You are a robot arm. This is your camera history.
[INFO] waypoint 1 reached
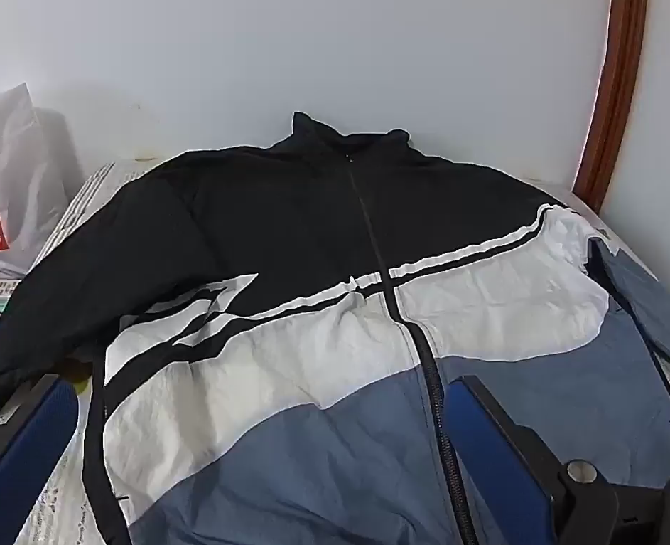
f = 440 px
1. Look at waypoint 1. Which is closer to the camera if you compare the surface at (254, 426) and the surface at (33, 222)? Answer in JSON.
{"estimate": "surface at (254, 426)"}
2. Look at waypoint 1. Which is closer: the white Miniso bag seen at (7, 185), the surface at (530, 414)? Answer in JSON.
{"estimate": "surface at (530, 414)"}
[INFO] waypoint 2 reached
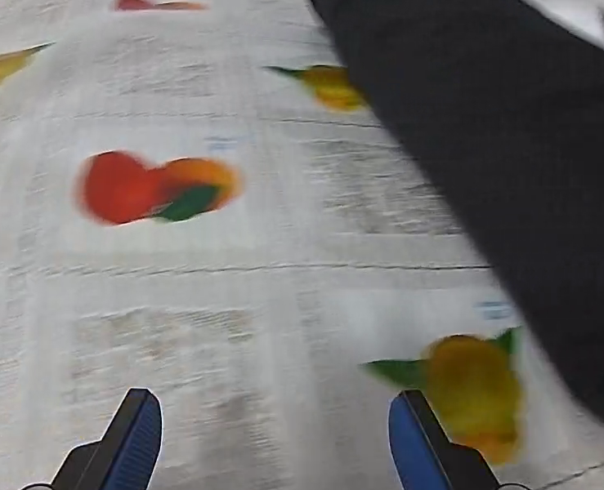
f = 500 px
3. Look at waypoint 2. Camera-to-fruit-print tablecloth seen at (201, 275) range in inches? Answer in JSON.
{"estimate_in": 7.9}
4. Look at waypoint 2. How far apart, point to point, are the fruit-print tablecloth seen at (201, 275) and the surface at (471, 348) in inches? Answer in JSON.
{"estimate_in": 4.6}
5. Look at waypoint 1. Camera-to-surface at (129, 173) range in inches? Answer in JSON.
{"estimate_in": 24.7}
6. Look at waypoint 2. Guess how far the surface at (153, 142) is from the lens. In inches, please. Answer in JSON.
{"estimate_in": 10.0}
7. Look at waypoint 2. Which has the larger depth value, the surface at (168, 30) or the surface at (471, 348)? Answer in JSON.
{"estimate": "surface at (168, 30)"}
